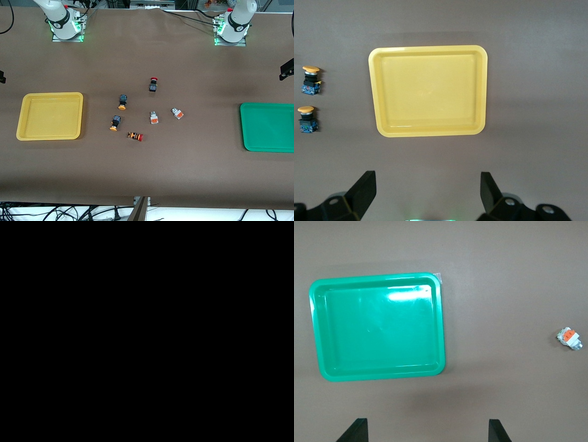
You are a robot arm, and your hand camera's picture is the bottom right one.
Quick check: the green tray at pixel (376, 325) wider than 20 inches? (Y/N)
N
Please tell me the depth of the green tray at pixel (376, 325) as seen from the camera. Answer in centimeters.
Estimated at 54.9 centimeters.
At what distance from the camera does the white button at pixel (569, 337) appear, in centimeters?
It's roughly 53.0 centimeters from the lens.
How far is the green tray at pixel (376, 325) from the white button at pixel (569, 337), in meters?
Looks like 0.510 meters.
